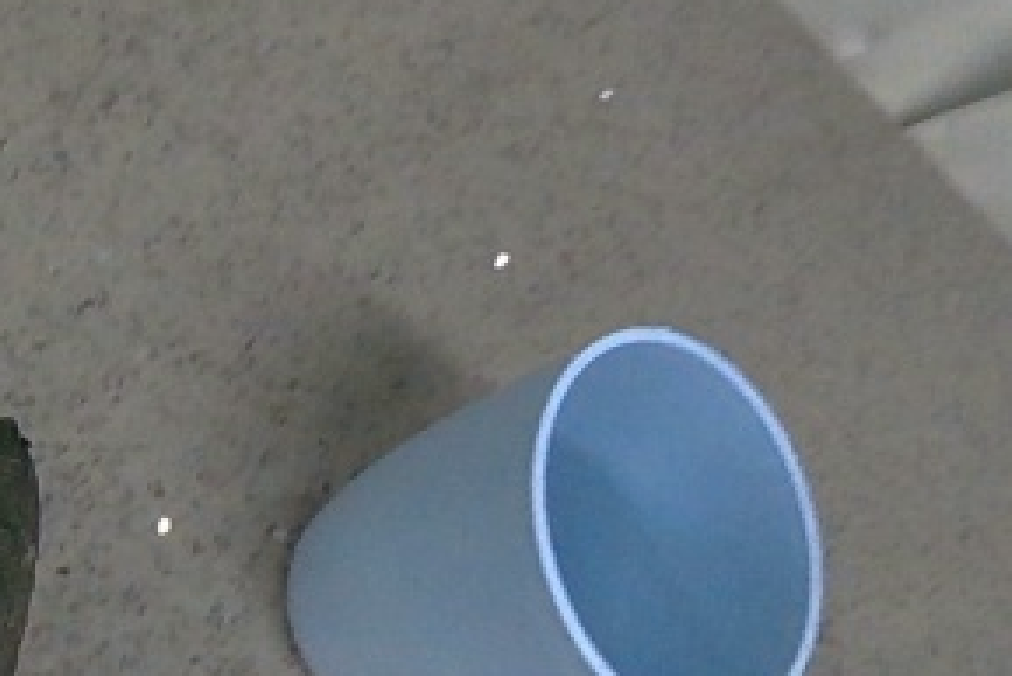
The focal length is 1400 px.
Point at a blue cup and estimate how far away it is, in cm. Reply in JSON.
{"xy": [590, 558], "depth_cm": 32.4}
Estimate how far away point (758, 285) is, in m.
0.494
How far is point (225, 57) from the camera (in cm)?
37.2
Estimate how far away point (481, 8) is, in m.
0.448
